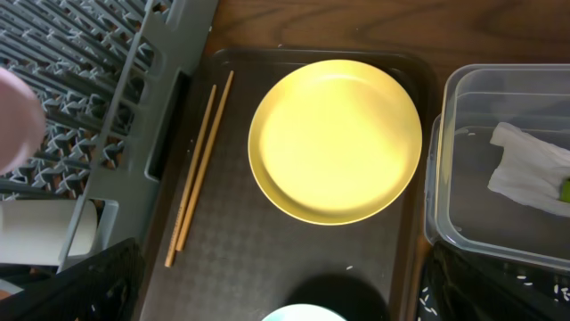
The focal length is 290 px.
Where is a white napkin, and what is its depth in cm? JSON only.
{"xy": [531, 173], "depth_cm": 25.0}
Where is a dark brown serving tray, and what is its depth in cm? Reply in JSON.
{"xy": [254, 254], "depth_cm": 32.4}
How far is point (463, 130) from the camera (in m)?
0.285
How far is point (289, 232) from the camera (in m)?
0.318
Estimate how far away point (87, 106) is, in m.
0.436
